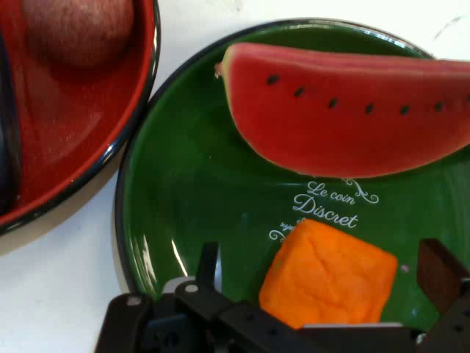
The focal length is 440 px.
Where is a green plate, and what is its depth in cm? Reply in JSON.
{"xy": [190, 191], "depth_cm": 25.7}
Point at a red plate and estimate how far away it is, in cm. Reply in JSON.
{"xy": [73, 140], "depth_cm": 26.3}
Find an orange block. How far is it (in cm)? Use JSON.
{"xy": [327, 283], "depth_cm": 20.3}
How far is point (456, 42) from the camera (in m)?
0.306
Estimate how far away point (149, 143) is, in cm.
24.3
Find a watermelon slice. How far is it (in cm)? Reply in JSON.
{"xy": [345, 122], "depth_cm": 21.7}
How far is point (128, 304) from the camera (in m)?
0.120
